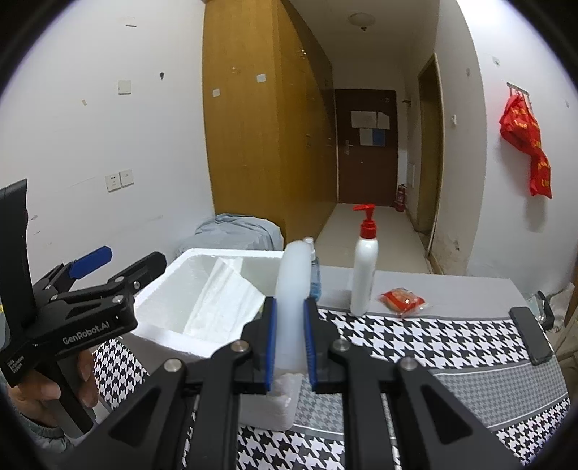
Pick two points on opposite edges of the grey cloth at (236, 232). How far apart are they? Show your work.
Actual span ~ 60.2 cm
Edges: (193, 235), (280, 230)
Span in the image = sqrt((280 - 193)**2 + (235 - 230)**2) = 87 px
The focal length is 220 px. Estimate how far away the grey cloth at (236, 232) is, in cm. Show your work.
Depth = focal length * actual span / span in the image = 220 * 60.2 / 87 = 152.2 cm
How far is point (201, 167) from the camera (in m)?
1.456
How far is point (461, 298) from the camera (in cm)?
37.2
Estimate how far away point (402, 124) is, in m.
2.872
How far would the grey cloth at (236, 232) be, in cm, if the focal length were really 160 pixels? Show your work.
Depth = focal length * actual span / span in the image = 160 * 60.2 / 87 = 110.7 cm
